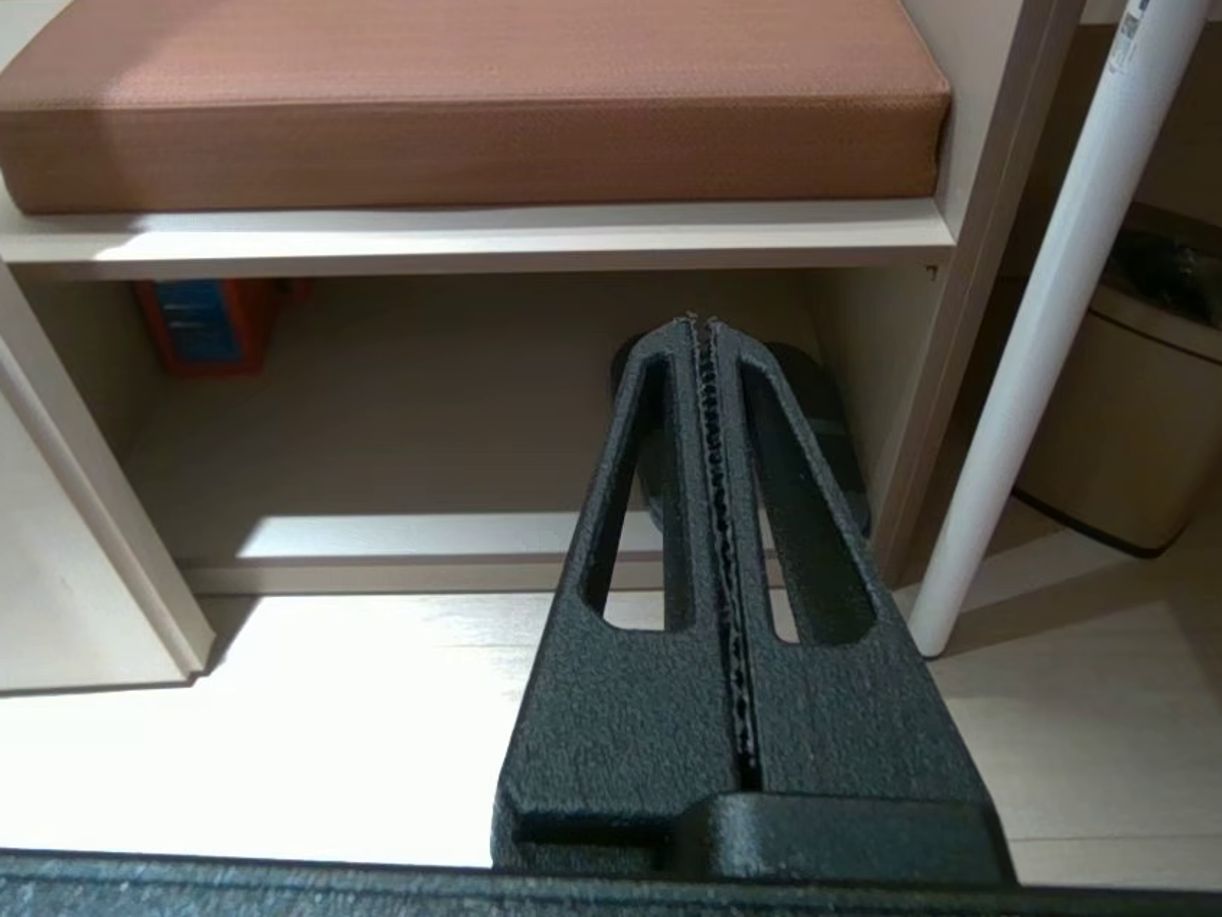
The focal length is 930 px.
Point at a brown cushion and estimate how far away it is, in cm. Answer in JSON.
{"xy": [633, 46], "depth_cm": 67.0}
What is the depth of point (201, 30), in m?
0.698
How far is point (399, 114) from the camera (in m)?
0.638
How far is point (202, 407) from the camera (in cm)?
103.6
